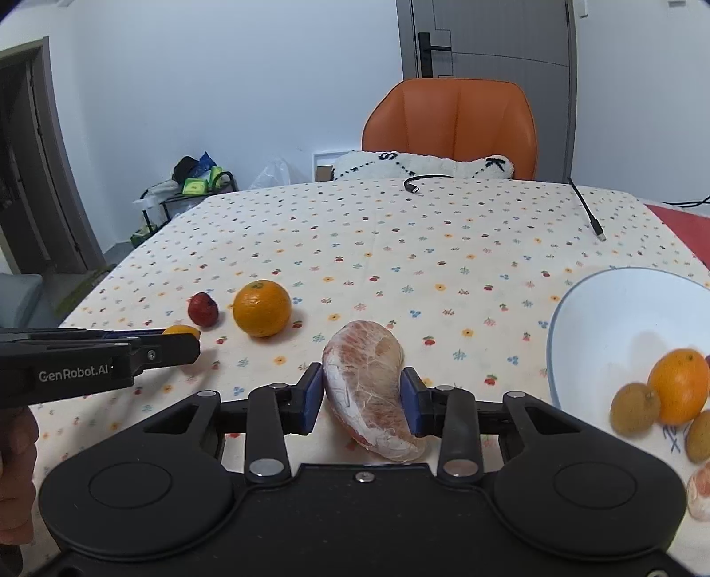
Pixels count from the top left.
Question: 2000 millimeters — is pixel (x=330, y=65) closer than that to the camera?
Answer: Yes

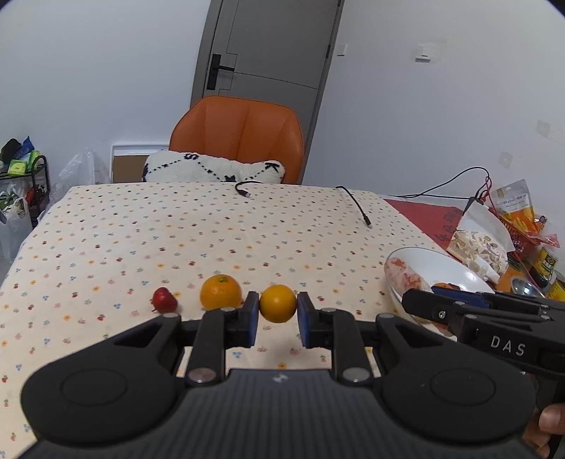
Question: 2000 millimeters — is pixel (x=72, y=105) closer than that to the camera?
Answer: Yes

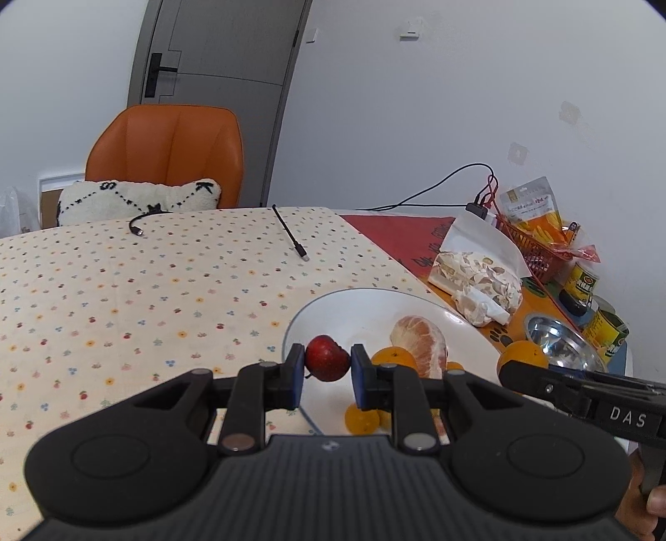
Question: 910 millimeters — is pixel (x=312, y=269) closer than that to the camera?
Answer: Yes

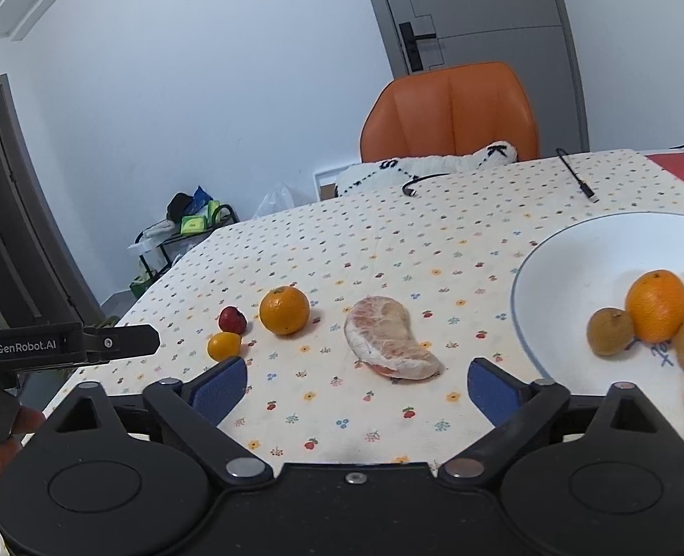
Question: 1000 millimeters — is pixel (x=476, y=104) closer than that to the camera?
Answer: Yes

